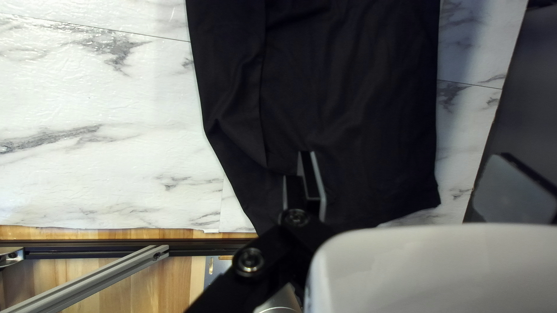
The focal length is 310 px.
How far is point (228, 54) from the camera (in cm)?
41.5
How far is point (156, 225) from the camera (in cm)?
45.9
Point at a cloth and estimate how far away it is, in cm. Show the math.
Pixel: (354, 104)
Edges: (202, 117), (435, 117)
Size in the image = 435 - 202 = 233 px
Actual size ~ 37.7 cm
Distance = focal length * actual size / size in the image = 310 * 37.7 / 233 = 50.2 cm
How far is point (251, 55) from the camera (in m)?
0.42
